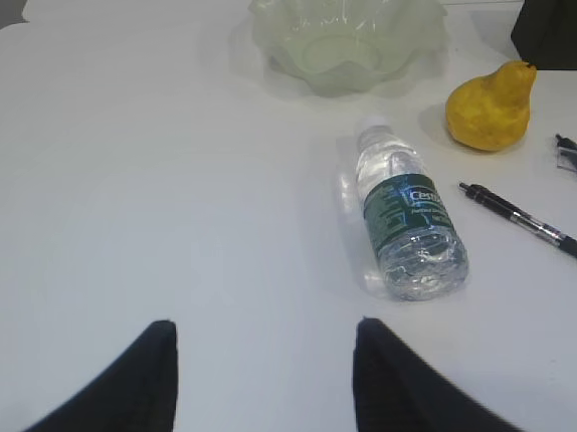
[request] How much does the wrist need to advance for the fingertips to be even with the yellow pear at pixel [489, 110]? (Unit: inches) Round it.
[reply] 14 in.
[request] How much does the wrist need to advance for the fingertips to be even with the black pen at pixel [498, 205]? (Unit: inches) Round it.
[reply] 12 in.
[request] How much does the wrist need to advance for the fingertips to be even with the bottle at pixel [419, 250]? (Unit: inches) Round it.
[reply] 9 in.
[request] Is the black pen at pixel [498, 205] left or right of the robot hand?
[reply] Right.
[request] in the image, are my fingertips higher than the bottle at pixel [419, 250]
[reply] No.
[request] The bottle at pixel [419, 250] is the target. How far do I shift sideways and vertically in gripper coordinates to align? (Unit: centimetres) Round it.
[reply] Right 11 cm / down 7 cm.
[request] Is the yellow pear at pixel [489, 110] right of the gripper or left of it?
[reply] Right.
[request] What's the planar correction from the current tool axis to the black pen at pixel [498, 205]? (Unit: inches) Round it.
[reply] Right 8 in / down 3 in.
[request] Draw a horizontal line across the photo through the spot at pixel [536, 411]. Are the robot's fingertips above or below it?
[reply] Above.
